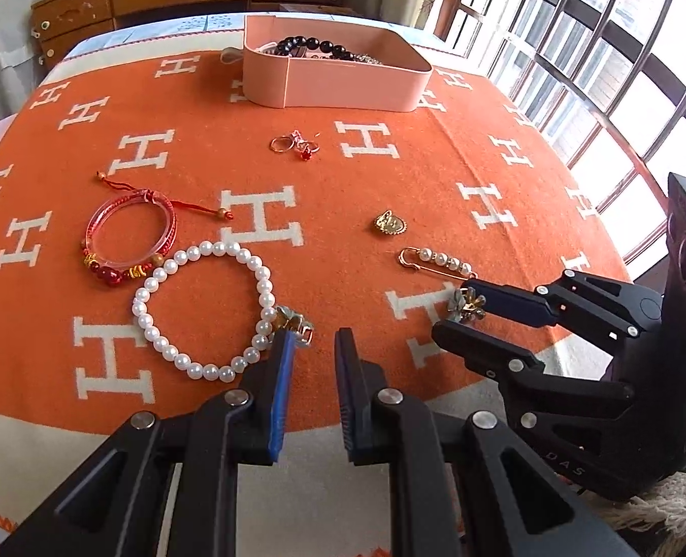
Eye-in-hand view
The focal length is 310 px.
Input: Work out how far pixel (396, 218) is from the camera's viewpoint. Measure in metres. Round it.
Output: 0.19 metres
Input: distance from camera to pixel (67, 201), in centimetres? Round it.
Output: 15 centimetres
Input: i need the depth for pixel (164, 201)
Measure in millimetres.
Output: 156 millimetres
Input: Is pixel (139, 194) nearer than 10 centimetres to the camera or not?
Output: No
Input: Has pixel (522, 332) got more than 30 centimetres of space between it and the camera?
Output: No
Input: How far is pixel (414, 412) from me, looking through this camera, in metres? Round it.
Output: 0.08 metres
